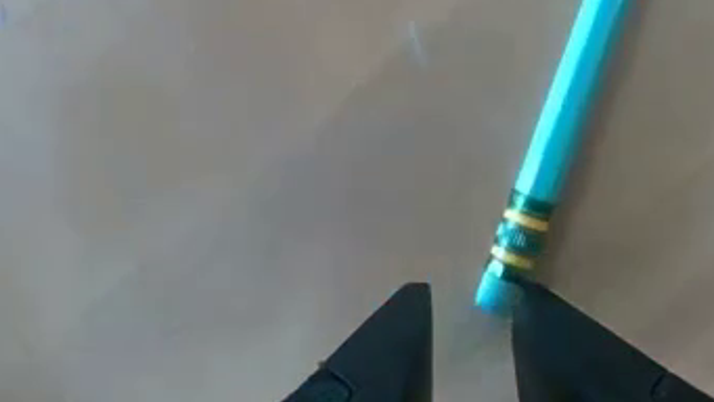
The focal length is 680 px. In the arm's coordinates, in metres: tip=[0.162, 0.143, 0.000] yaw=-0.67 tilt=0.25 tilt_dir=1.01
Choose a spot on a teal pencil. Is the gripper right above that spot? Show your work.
Teal pencil: pixel (593, 28)
Where the gripper would land: (481, 318)
Offset right in the image ≈ 0.017 m
Offset up in the image ≈ 0.045 m
Image right, in the arm's axes = (cos(yaw), sin(yaw)) = (cos(-0.67), sin(-0.67)) = (0.784, -0.621)
Image up, in the arm's axes = (-sin(yaw), cos(yaw)) = (0.621, 0.784)
Move = offset right · image right + offset up · image up = 0.017 · (0.784, -0.621) + 0.045 · (0.621, 0.784) = (0.041, 0.025) m
Goal = tip + move = (0.162, 0.143) + (0.041, 0.025) = (0.203, 0.168) m
Distance to move = √(0.041² + 0.025²) = 0.048 m
Lined up (within 0.02 m)? 0.048 ≥ 0.02, so no
